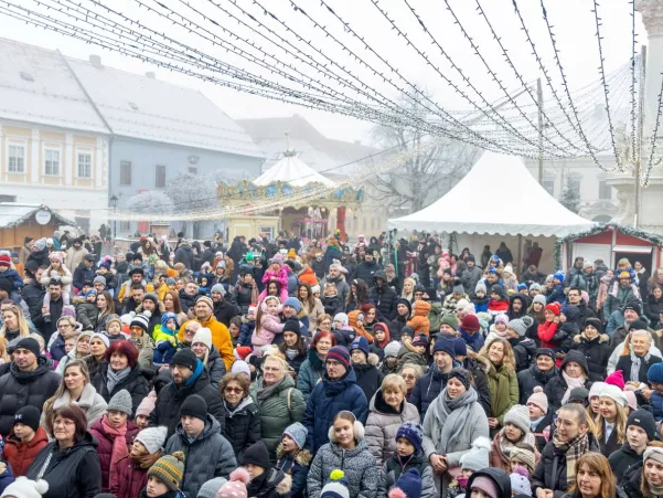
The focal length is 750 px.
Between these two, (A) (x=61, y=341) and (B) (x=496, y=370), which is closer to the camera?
(B) (x=496, y=370)

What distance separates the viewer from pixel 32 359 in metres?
5.79

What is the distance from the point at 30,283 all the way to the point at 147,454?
19.4ft

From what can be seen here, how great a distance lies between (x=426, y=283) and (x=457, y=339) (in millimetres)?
10000

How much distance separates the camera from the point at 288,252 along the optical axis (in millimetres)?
15770

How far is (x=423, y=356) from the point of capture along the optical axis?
7493 mm

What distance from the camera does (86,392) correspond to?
5.52 metres

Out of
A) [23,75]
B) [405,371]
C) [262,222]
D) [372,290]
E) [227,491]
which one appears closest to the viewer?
[227,491]

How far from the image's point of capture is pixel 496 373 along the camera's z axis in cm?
645

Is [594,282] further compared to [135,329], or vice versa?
[594,282]

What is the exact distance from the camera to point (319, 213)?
3354cm

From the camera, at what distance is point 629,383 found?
6.14 m

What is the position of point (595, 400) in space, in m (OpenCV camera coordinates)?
(1.82, 1.05, 5.08)

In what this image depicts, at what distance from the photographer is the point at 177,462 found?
4.52m

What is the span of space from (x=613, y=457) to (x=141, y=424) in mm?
3231

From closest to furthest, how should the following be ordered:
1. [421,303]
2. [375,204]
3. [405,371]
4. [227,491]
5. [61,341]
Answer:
[227,491] → [405,371] → [61,341] → [421,303] → [375,204]

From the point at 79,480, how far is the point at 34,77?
138 feet

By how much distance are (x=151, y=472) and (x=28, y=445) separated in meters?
1.19

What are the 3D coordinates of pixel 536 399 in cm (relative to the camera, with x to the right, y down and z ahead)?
(154, 113, 555)

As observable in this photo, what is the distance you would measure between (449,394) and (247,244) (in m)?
15.2

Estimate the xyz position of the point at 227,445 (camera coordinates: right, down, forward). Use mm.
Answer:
(-671, 1276, 4896)

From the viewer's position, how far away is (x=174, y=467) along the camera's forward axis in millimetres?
4428

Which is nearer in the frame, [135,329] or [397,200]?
[135,329]
